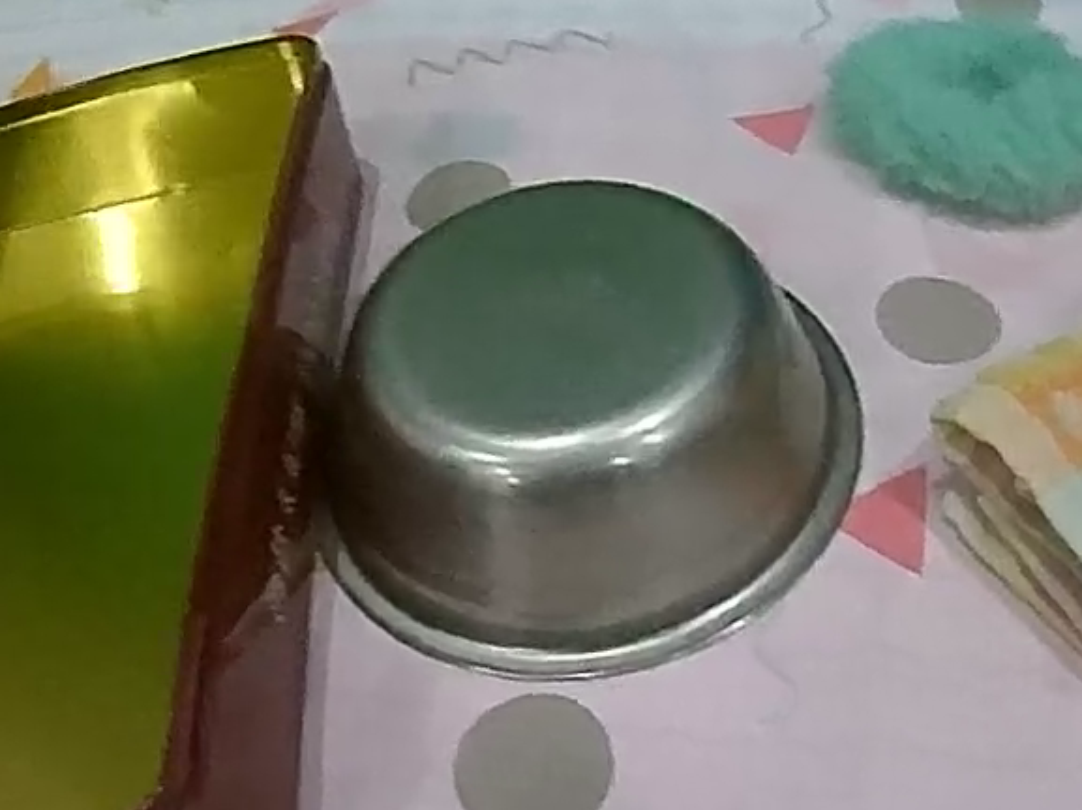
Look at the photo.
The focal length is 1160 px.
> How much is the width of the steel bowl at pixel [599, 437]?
About 11.9 cm
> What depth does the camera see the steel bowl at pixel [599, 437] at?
About 21.8 cm
